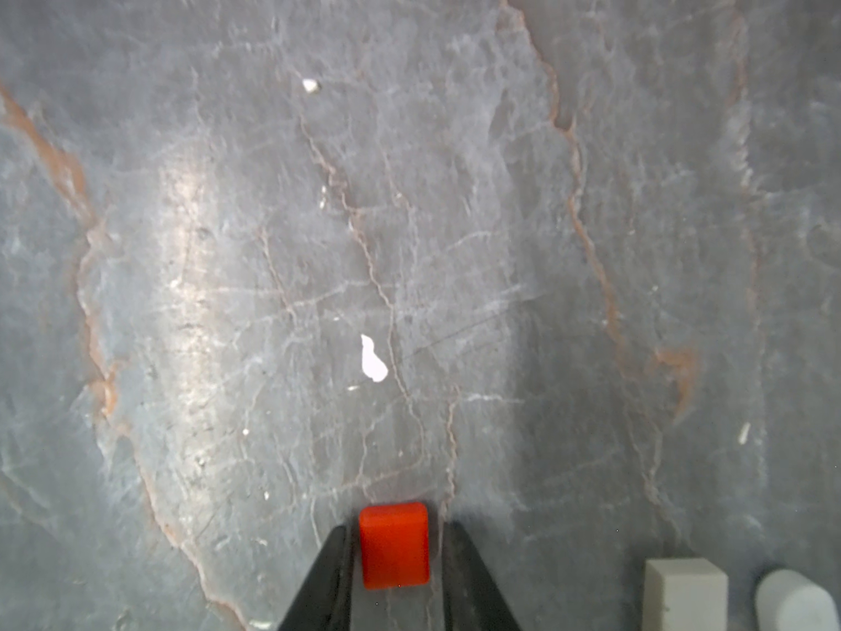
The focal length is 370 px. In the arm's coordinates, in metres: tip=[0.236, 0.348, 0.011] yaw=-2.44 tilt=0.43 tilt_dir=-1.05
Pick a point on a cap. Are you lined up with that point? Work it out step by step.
Cap: pixel (394, 544)
Spot straight below the gripper: (400, 540)
Error right in the picture ≈ -0.002 m
Error up in the picture ≈ 0.001 m
Picture right, in the arm's axes = (cos(yaw), sin(yaw)) = (cos(-2.44), sin(-2.44)) = (-0.764, -0.645)
Picture up, in the arm's axes = (-sin(yaw), cos(yaw)) = (0.645, -0.764)
Move = error right × picture right + error up × picture up = -0.002 × (-0.764, -0.645) + 0.001 × (0.645, -0.764) = (0.002, 0.001) m
New position = tip + move = (0.236, 0.348) + (0.002, 0.001) = (0.238, 0.349) m
Length of the move = √(0.002² + 0.001²) = 0.002 m
Lined up (within 0.02 m)? 0.002 < 0.02, so yes
